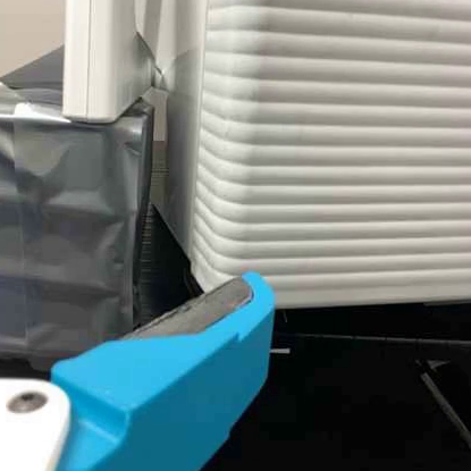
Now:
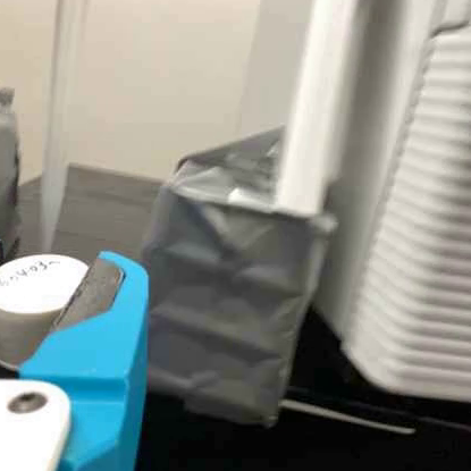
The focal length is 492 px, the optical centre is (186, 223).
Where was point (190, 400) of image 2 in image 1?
[33, 359]
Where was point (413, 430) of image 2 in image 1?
[289, 350]
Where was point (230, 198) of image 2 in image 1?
[15, 114]
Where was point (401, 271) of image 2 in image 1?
[218, 172]
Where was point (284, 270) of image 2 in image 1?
[98, 193]
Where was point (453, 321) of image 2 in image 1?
[280, 219]
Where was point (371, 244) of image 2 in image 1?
[197, 150]
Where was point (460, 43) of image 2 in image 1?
out of view
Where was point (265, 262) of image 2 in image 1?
[73, 187]
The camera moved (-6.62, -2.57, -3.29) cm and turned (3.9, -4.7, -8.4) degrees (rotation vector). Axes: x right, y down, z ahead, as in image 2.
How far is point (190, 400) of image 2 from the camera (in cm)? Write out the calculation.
Match in image 1: (33, 359)
Lens distortion: small
Without the rotation = (33, 359) rotated by (-3.9, 4.7, 8.4) degrees = (53, 371)
Shift in x = 53 − 190 = -137 px
Pixels from centre = 53 − 186 = -133 px
Depth = (focal length × move right − pixels from centre × move ahead) / shift = (492 × (-6.62) − (-133) × (-3.29)) / (-137) = (-3257.04 − 437.57) / (-137) = -3694.61 / (-137) = 27.0 cm
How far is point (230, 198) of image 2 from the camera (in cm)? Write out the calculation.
Match in image 1: (15, 114)
Lens distortion: small
Without the rotation = (15, 114) rotated by (-3.9, 4.7, 8.4) degrees = (76, 131)
Shift in x = 76 − 230 = -154 px
Pixels from centre = 76 − 186 = -110 px
Depth = (focal length × move right − pixels from centre × move ahead) / shift = (492 × (-6.62) − (-110) × (-3.29)) / (-154) = (-3257.04 − 361.9) / (-154) = -3618.94 / (-154) = 23.5 cm
